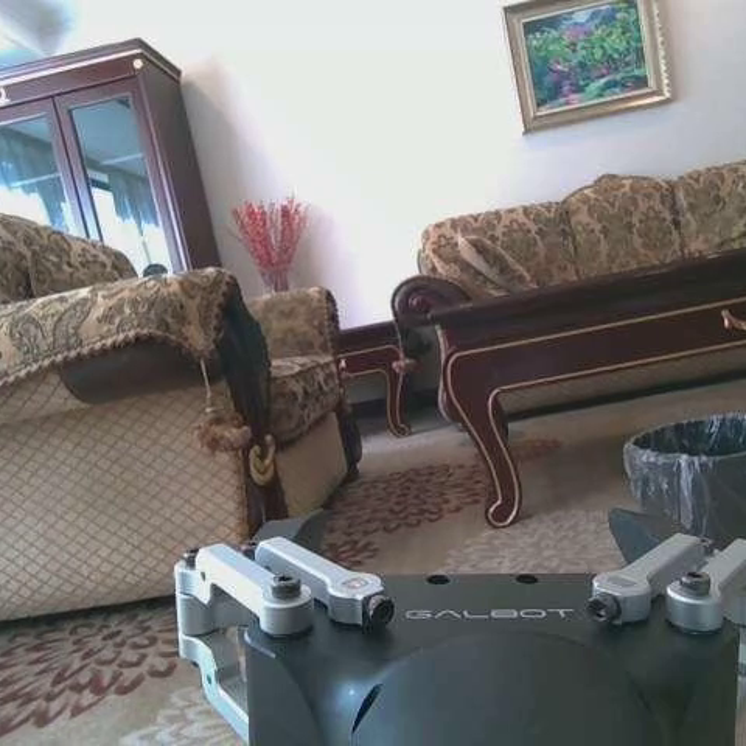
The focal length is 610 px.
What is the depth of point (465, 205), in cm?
332.3
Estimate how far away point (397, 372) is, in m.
2.585
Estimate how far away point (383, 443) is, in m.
2.601
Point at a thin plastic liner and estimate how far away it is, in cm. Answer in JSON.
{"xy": [720, 473], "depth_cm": 75.1}
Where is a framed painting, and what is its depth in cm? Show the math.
Location: (588, 61)
Edges: (515, 68), (663, 41)
Size in pixels = sqrt((663 - 515)**2 + (68 - 41)**2) = 150 px
True size ~ 77.2 cm
Distance = focal length * true size / size in pixels = 610 * 77.2 / 150 = 313.9 cm
